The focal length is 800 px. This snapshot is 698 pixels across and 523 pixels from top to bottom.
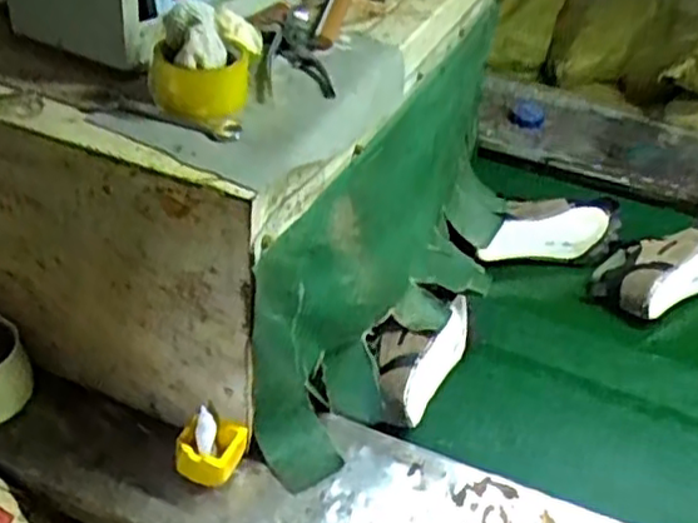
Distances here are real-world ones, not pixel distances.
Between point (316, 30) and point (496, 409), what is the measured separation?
54.2 centimetres

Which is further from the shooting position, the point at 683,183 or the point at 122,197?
the point at 683,183

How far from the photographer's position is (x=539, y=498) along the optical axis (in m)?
0.87

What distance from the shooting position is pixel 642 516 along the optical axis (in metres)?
1.00

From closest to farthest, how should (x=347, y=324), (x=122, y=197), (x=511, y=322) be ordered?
(x=122, y=197) < (x=347, y=324) < (x=511, y=322)

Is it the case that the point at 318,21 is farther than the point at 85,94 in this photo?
Yes

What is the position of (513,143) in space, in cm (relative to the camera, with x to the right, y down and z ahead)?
(31.0, -22.3, 151.2)

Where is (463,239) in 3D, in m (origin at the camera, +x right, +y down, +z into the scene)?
(0.173, -0.033, 1.215)

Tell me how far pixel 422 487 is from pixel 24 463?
1.411 feet

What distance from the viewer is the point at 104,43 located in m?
0.82

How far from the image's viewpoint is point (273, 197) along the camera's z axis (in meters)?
0.75

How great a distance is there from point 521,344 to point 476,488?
310 mm

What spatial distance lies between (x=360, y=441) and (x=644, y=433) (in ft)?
1.32

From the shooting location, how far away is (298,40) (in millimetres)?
938

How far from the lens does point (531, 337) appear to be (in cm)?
115.3

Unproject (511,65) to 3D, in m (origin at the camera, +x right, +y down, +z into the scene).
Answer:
(0.559, -0.673, 2.751)

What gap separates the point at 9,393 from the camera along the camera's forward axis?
86.2 centimetres

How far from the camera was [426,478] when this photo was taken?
88.8 cm

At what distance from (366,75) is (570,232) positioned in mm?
523

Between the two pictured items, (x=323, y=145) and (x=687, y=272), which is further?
(x=687, y=272)

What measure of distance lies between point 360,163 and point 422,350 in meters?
0.26

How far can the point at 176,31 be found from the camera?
761 millimetres

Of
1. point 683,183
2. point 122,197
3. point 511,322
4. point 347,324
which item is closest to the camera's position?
point 122,197
